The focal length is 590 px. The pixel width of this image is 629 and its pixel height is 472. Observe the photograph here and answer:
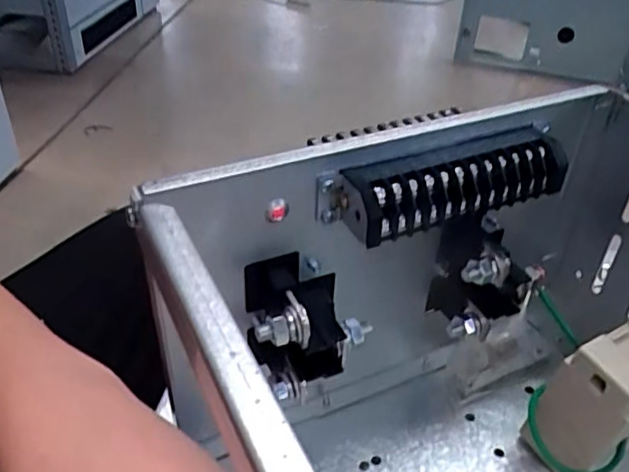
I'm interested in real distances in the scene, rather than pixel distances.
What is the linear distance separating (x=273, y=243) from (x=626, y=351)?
6.78 inches

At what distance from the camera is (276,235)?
0.262 metres

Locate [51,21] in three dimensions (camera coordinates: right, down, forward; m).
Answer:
(-0.878, -0.715, 1.978)

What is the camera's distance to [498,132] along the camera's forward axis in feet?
0.947

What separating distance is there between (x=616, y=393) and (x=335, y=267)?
0.447 feet

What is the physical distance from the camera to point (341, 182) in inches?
10.06

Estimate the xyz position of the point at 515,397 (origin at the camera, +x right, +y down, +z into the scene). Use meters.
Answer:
(0.118, 0.095, 0.348)

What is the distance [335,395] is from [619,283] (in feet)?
0.559

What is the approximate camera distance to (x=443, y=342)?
14.61 inches

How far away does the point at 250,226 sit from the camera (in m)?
0.252

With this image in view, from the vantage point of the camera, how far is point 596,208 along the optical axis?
32.8 centimetres

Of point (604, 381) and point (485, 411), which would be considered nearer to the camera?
point (604, 381)

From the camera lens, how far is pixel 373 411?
0.340 metres

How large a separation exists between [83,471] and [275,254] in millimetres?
116

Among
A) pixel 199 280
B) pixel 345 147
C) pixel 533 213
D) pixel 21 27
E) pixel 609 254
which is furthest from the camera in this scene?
pixel 21 27

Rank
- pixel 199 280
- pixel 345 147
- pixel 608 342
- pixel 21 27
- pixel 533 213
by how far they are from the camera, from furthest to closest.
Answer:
pixel 21 27, pixel 533 213, pixel 608 342, pixel 345 147, pixel 199 280

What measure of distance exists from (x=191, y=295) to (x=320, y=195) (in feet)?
0.338

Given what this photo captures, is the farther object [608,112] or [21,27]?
[21,27]

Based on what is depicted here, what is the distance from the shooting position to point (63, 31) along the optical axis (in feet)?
6.209

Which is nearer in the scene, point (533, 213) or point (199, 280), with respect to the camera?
point (199, 280)

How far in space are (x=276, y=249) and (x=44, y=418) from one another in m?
0.114

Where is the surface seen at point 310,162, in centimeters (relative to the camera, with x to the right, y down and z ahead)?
(-0.2, -3.0, 24.0)

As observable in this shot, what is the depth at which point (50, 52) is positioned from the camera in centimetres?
200.8
